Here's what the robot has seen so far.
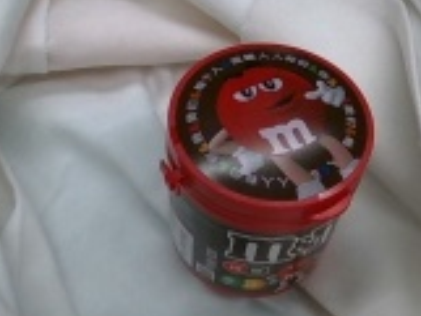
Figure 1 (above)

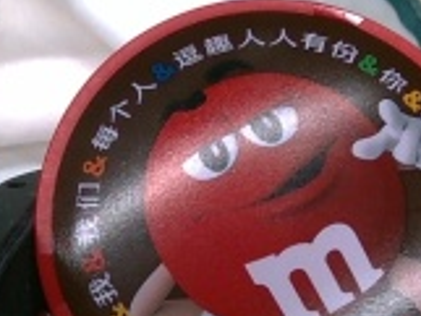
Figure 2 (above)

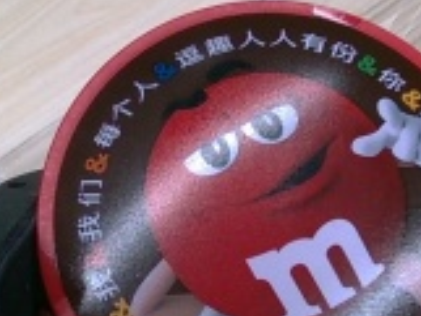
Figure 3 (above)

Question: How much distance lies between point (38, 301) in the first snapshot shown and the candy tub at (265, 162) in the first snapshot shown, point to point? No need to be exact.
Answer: 5 inches

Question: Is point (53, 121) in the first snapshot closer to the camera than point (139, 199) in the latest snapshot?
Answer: no

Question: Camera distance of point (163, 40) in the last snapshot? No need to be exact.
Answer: 4 inches

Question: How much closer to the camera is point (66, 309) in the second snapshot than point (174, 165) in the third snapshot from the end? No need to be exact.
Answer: 4 inches

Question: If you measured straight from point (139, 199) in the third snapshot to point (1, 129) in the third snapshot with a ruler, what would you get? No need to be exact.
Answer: 8 inches

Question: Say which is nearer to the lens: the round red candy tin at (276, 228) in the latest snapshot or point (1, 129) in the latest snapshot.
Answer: the round red candy tin at (276, 228) in the latest snapshot

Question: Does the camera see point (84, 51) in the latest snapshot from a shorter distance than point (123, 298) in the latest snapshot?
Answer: no

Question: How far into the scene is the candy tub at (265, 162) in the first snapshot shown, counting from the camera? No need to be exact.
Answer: 7 inches

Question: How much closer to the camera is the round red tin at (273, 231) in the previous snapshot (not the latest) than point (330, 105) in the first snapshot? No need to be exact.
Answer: 4 inches

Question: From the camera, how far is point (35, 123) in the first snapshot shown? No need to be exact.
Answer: 10 inches

